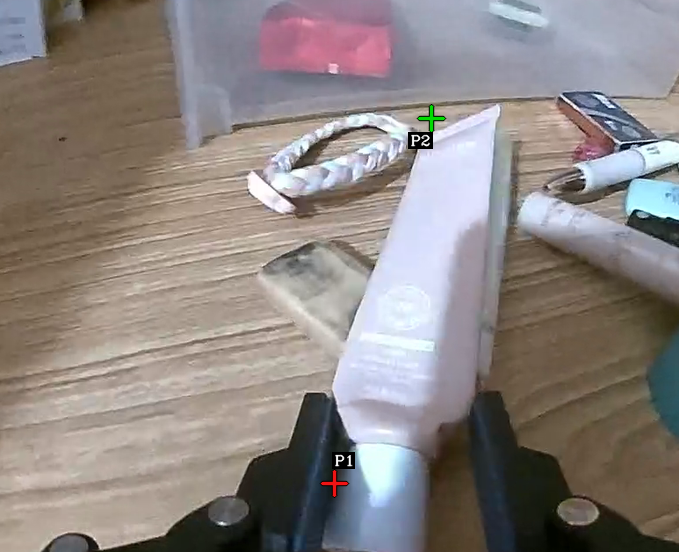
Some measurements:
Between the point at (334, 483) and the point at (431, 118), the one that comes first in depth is the point at (334, 483).
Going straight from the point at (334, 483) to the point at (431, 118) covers 163mm.
